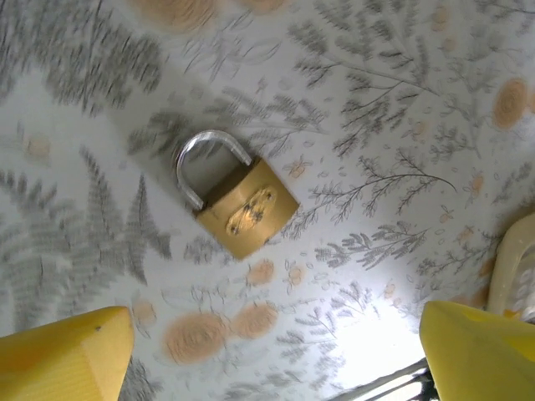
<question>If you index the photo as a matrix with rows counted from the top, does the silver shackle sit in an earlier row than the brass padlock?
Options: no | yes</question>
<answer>yes</answer>
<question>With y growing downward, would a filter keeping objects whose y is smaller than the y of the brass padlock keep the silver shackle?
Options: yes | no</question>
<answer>yes</answer>
